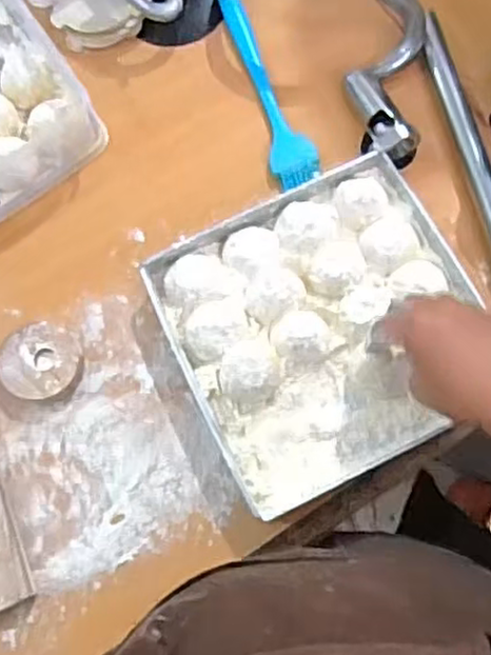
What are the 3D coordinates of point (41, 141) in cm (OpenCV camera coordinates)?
(-17.9, -16.3, 64.0)

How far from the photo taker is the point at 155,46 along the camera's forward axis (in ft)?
2.269

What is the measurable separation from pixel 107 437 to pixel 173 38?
377 mm

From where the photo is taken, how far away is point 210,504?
57.5cm

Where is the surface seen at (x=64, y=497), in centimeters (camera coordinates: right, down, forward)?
(-14.2, 13.3, 58.6)

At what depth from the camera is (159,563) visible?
0.566 metres

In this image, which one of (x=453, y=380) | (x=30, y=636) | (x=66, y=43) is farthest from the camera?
(x=66, y=43)

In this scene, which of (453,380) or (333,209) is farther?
(333,209)

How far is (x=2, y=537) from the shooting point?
0.563m

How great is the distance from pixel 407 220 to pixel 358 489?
0.217 metres

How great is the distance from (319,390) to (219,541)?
139 millimetres

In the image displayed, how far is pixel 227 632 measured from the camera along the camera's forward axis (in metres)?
0.355

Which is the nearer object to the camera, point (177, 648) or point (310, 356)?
point (177, 648)

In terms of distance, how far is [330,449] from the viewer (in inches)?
22.66

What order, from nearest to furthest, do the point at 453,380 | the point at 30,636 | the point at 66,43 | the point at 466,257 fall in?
1. the point at 453,380
2. the point at 30,636
3. the point at 466,257
4. the point at 66,43

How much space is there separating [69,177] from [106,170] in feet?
0.113

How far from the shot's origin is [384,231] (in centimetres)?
59.5

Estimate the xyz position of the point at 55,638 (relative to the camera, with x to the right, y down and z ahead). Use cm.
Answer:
(-14.1, 23.0, 55.8)

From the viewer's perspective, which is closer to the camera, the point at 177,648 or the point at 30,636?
the point at 177,648

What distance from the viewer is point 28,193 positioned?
2.139 ft

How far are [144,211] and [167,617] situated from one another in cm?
38.0

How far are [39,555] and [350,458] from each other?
0.820ft

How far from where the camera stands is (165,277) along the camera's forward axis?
1.967 feet
